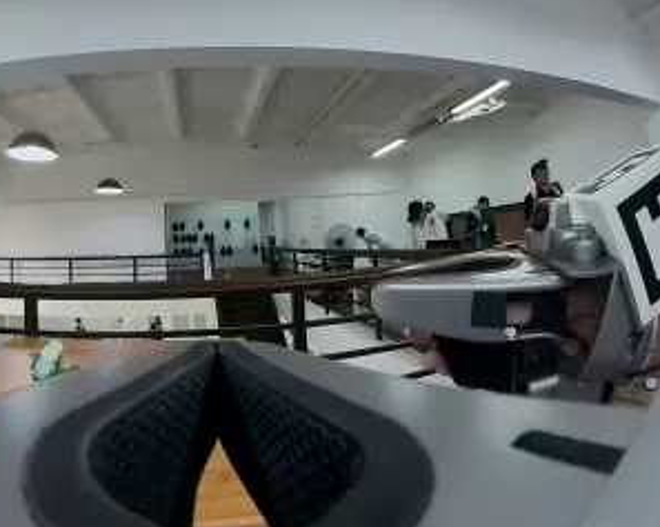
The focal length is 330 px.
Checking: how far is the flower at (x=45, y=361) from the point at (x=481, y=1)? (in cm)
317.5 centimetres
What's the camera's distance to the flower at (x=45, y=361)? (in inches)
21.9 inches
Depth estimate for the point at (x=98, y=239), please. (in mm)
5655 millimetres
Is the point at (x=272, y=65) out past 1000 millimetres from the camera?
Yes
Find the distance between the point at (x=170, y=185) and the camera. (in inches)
236.7 inches
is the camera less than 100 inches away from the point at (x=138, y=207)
No
